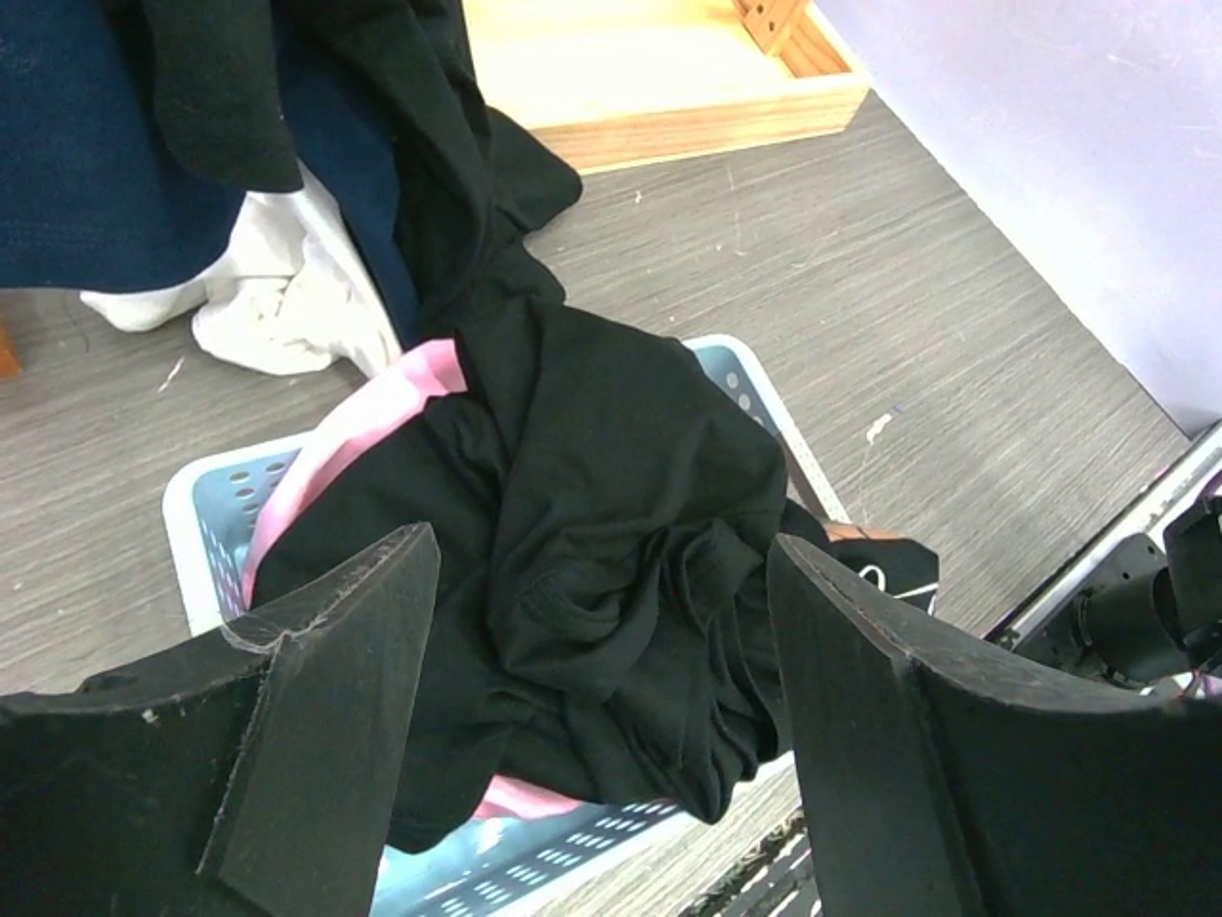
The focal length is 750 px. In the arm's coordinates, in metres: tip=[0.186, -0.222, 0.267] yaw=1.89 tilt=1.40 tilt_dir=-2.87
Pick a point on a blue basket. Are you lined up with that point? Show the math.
Blue basket: at (499, 864)
Going straight down, the gripper lands at: (492, 693)
Offset right in the image: about 0.022 m
Offset up in the image: about -0.052 m
Image right, in the arm's axes = (cos(yaw), sin(yaw)) = (cos(1.89), sin(1.89)) = (-0.314, 0.949)
Image up, in the arm's axes = (-sin(yaw), cos(yaw)) = (-0.949, -0.314)
Move = offset right * image right + offset up * image up = 0.022 * (-0.314, 0.949) + (-0.052) * (-0.949, -0.314) = (0.042, 0.037) m
New position = tip + move = (0.186, -0.222) + (0.042, 0.037) = (0.228, -0.185) m
Distance to move = sqrt(0.042^2 + 0.037^2) = 0.056 m
Lined up (within 0.02 m)? 0.056 >= 0.02, so no
